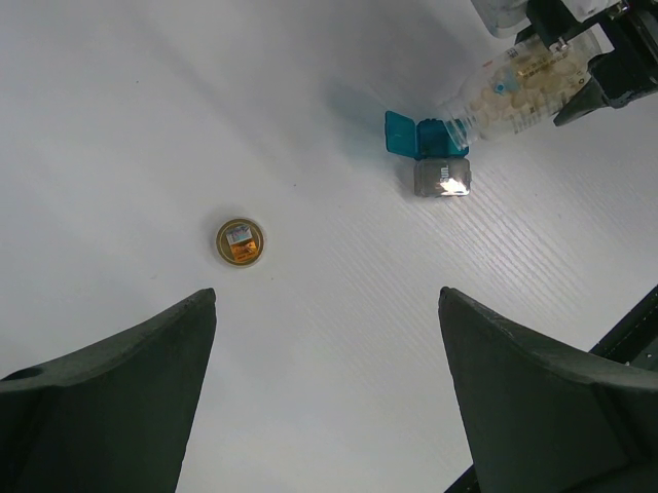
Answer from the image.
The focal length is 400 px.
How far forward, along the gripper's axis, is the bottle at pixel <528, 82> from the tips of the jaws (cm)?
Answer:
about 14.7 centimetres
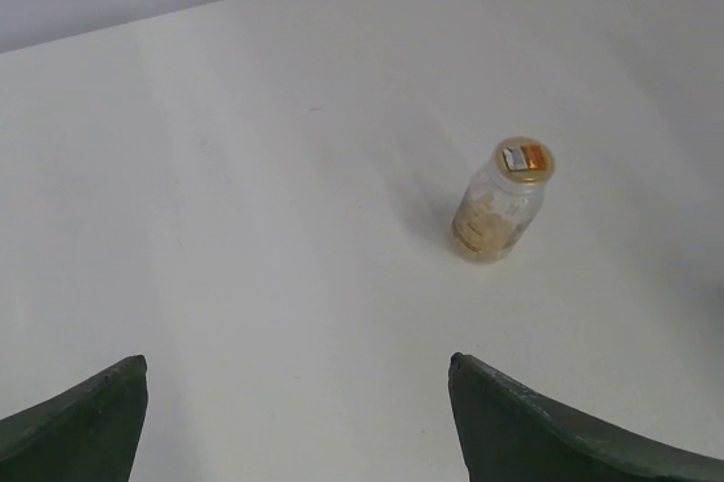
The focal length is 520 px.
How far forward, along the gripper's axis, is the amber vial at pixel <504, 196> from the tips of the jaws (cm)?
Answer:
about 18.3 centimetres
